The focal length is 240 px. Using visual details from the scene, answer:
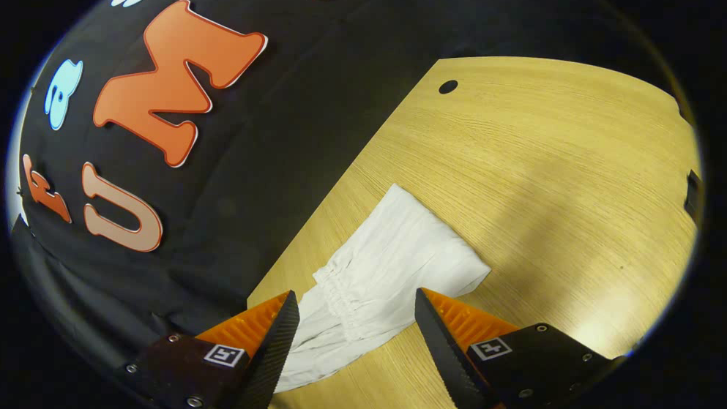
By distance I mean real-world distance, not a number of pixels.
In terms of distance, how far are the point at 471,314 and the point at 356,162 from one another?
0.568 meters

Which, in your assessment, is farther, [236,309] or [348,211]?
[236,309]

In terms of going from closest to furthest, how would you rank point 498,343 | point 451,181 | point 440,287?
point 498,343 → point 440,287 → point 451,181

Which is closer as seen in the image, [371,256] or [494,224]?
[494,224]

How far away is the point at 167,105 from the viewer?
30.5cm

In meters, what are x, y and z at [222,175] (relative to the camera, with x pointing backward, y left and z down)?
(-0.469, 0.326, -0.072)

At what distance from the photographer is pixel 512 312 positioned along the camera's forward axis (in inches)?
7.90

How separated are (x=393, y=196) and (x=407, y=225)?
8.9cm

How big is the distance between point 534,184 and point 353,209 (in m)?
0.375

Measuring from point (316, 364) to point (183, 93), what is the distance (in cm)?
67.4

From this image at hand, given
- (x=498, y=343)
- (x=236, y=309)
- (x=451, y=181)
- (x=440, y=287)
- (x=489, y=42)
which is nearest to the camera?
(x=498, y=343)

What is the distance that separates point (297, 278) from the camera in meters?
0.570

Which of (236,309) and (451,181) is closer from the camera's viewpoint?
(451,181)

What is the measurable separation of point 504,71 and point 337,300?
2.063 feet

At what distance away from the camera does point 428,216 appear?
13.25 inches

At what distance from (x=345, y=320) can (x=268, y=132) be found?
45.8 centimetres

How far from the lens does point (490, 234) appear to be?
27.3 centimetres

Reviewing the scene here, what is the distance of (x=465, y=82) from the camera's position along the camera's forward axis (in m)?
0.445

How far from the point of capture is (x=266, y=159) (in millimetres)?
501

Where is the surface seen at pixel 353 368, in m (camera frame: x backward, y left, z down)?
(-0.317, 0.012, 0.327)

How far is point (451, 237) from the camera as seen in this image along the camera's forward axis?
0.947 feet

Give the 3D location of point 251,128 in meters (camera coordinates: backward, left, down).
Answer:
(-0.439, 0.239, -0.185)

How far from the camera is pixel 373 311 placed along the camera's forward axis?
1.065 ft
